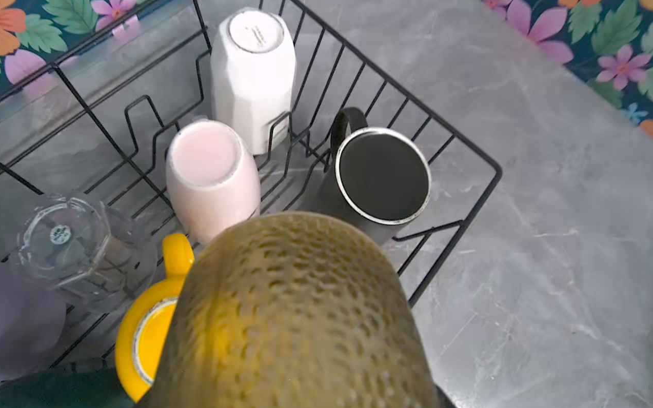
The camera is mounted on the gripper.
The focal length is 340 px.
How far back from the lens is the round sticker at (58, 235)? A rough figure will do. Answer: About 9 in
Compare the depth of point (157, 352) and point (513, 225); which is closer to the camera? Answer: Point (157, 352)
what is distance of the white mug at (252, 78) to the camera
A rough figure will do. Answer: About 11 in
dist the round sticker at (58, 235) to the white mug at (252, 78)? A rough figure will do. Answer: About 7 in
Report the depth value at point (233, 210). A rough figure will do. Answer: About 10 in
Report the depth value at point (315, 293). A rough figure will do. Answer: About 3 in
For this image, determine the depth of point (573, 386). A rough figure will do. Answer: About 15 in
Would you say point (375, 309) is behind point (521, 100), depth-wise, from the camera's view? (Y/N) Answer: N
